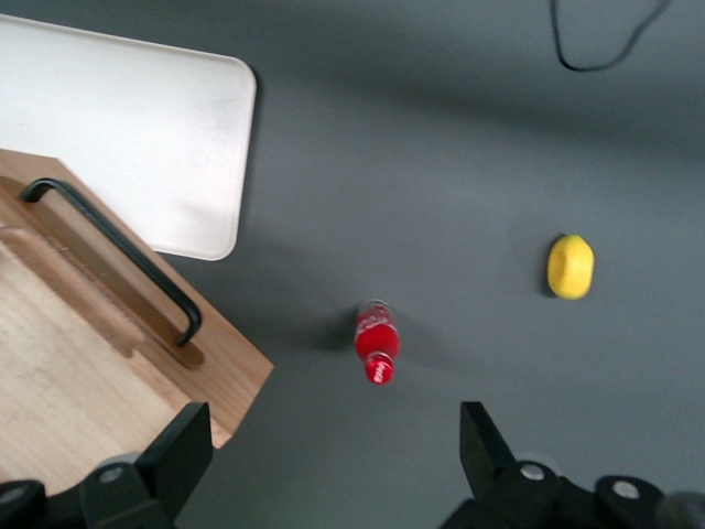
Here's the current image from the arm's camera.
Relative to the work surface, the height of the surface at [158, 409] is 282 millimeters.
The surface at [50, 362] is 269 millimeters above the work surface.
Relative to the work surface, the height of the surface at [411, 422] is 0 millimeters.
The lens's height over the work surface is 588 millimeters.
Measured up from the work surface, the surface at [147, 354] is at 301 millimeters.
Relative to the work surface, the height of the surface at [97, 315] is 302 millimeters.
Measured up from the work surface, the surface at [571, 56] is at 0 millimeters.
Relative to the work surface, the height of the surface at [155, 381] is 306 millimeters.
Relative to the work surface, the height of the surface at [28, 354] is 266 millimeters.
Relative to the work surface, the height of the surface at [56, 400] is 250 millimeters.
